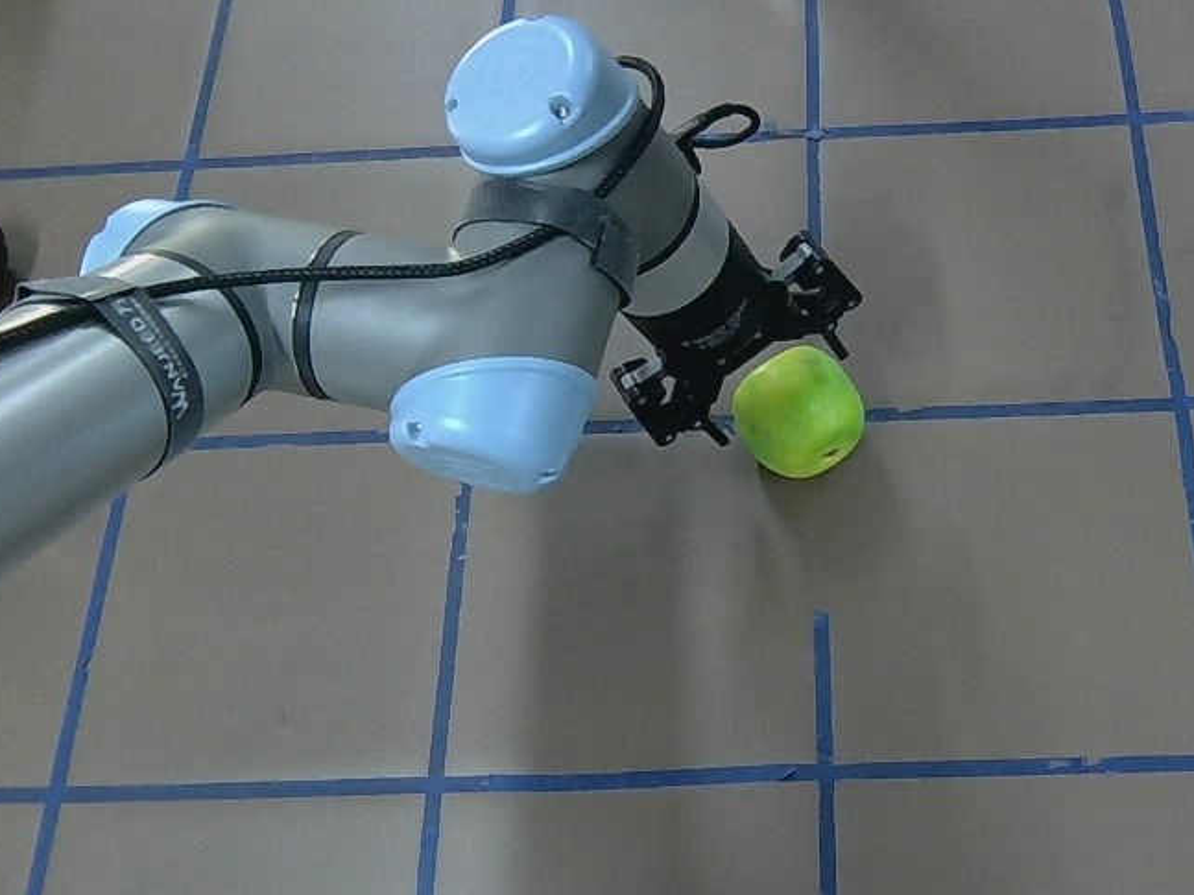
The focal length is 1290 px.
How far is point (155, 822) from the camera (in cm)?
79.7
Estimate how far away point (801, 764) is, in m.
0.786
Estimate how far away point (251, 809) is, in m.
0.796
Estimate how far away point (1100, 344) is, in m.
0.898
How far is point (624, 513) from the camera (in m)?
0.864
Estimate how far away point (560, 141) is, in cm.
52.7
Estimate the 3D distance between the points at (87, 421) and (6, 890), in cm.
50.6
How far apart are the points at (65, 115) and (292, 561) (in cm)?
45.8
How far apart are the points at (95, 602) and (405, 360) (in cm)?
47.6
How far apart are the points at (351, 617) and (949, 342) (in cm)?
44.2
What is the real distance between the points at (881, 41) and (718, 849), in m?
0.620
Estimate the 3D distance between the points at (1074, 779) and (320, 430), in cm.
55.8
